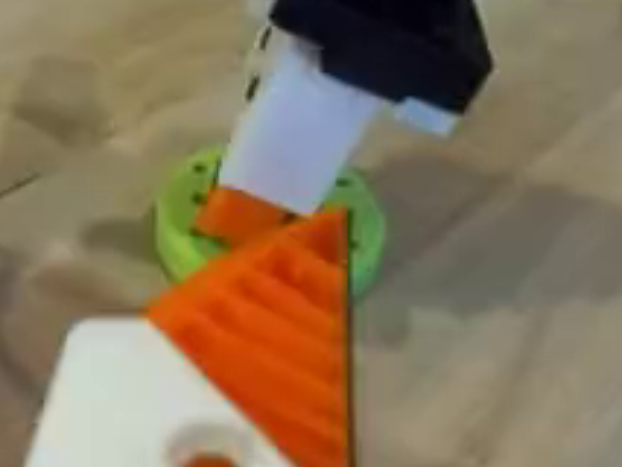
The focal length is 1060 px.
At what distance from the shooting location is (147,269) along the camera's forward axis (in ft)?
1.31

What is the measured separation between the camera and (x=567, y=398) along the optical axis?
15.11 inches

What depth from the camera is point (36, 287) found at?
0.39m

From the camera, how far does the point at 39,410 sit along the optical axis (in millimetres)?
345

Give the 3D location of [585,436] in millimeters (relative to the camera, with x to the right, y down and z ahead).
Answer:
(96, 71, 372)

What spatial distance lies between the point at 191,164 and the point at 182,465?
0.32 m

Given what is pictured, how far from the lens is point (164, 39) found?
52.5 centimetres

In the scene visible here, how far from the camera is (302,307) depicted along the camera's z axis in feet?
0.46

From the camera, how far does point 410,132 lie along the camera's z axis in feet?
1.63

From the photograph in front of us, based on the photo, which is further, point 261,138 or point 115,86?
point 115,86

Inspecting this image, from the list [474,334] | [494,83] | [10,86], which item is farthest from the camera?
[494,83]

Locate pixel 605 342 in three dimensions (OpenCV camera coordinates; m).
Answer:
(0.114, 0.042, 0.410)

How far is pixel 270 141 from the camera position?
1.032ft

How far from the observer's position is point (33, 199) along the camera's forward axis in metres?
0.42

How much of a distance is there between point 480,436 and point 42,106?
9.38 inches

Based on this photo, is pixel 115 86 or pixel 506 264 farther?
pixel 115 86

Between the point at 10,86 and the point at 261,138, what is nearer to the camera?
the point at 261,138

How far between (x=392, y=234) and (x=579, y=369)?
0.305ft

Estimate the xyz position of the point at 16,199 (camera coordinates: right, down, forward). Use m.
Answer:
(-0.115, -0.013, 0.418)

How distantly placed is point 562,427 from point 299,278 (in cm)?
25.1

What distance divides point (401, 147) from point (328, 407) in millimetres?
374

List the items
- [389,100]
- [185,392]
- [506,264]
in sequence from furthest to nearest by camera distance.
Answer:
[506,264] → [389,100] → [185,392]
